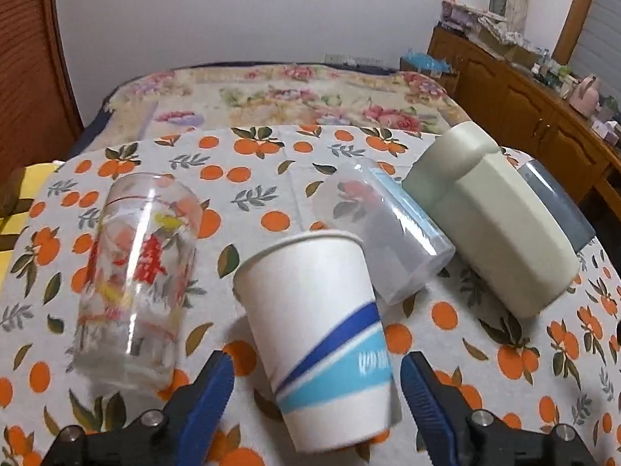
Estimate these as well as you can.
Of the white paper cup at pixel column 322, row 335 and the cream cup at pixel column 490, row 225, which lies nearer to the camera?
Measured from the camera, the closer of the white paper cup at pixel column 322, row 335 and the cream cup at pixel column 490, row 225 is the white paper cup.
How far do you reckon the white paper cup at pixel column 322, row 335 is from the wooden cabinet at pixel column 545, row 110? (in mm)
The segment joining the white paper cup at pixel column 322, row 335 and the wooden cabinet at pixel column 545, row 110 has a length of 1661 millimeters.
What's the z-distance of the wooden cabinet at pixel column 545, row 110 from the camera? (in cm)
The camera sees the wooden cabinet at pixel column 545, row 110 at a depth of 102.9 centimeters.
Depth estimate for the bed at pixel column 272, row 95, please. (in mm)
The estimated depth of the bed at pixel column 272, row 95 from the camera is 882 millimeters.
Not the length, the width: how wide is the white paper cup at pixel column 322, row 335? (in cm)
The span of the white paper cup at pixel column 322, row 335 from edge to edge is 5.4 centimeters.
